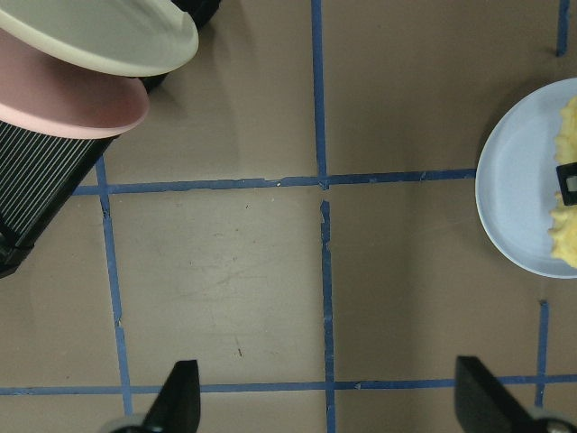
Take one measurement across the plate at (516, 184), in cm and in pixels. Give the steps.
Actual size ≈ 17.3 cm
Opposite edges: (526, 96), (526, 269)
Size in the image = 269 - 96 = 173 px
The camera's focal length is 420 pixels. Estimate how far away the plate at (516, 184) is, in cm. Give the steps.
Distance from the camera = focal length × actual size / size in the image = 420 × 17.3 / 173 = 42.0 cm
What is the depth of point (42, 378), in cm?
50.0
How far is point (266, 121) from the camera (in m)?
0.440
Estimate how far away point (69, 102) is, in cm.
32.4
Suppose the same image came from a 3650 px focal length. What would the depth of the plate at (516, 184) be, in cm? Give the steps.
Distance from the camera = focal length × actual size / size in the image = 3650 × 17.3 / 173 = 365.0 cm
